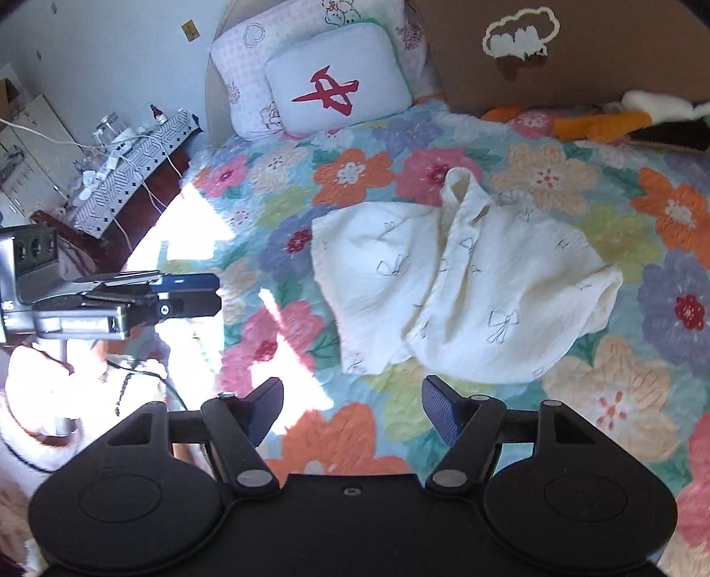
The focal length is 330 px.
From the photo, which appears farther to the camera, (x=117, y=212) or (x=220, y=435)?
(x=117, y=212)

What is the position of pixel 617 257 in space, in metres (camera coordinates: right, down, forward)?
(0.319, -0.060, 0.297)

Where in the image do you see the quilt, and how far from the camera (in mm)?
(621, 391), 223 mm

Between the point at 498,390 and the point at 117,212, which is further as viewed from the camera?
the point at 117,212

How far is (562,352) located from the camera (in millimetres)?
235

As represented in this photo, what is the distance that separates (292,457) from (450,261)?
0.253 metres

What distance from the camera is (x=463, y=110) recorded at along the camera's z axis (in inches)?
21.13

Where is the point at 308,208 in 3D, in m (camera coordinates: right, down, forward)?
(-0.077, -0.179, 0.574)

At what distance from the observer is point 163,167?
1.198 m

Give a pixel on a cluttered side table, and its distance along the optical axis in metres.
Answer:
(131, 156), 1.066 metres

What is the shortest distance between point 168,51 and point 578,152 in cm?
145.4

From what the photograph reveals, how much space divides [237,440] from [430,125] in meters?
0.642

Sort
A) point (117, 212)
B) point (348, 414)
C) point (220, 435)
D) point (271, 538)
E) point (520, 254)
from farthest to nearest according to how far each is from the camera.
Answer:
1. point (117, 212)
2. point (348, 414)
3. point (520, 254)
4. point (220, 435)
5. point (271, 538)

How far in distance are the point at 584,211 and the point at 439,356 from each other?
301 mm

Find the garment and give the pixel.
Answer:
[466, 289]

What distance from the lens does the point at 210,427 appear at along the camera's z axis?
0.076 m

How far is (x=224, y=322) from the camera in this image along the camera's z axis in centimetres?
47.9

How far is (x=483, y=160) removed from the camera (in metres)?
0.465

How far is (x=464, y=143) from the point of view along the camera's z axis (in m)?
0.504

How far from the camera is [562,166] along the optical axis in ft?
1.308
